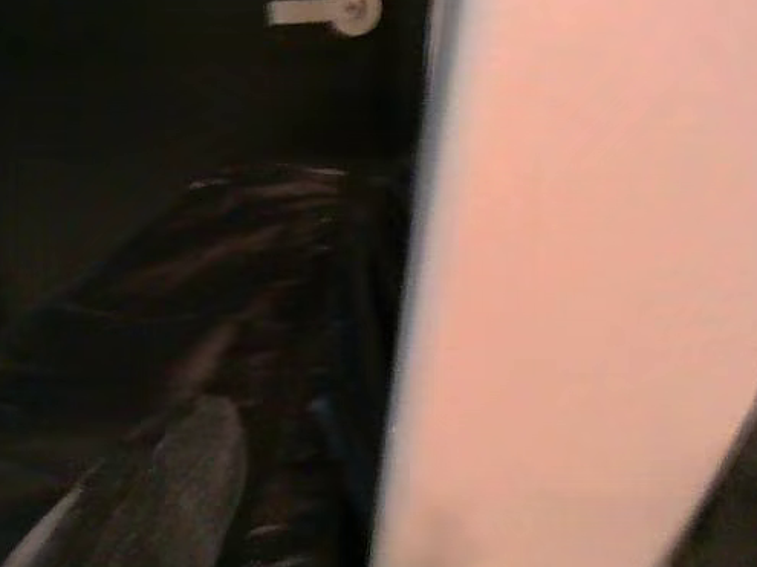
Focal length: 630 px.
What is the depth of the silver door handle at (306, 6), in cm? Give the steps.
True size ≈ 11.8 cm
Edges: (266, 6), (381, 6)
Apparent size = 381 - 266 = 115 px
Distance = focal length · true size / apparent size = 630 · 11.8 / 115 = 64.6 cm
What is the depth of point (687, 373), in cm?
6.7
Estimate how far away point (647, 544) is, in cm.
8.0
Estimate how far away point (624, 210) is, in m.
0.061
